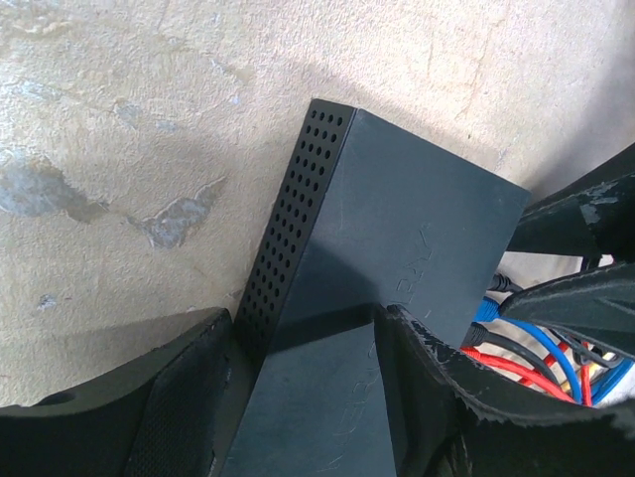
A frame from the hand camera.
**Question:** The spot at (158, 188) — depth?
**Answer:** 12.3 centimetres from the camera.

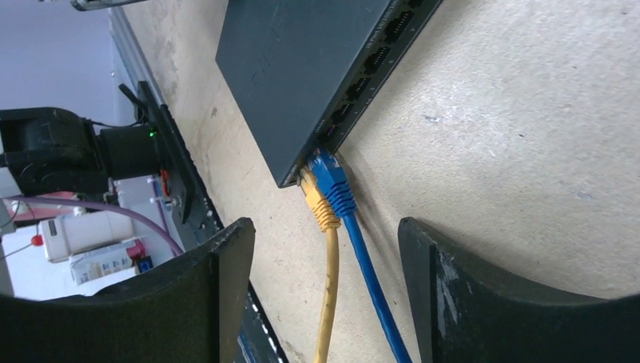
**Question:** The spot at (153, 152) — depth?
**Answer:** 42.1 centimetres from the camera.

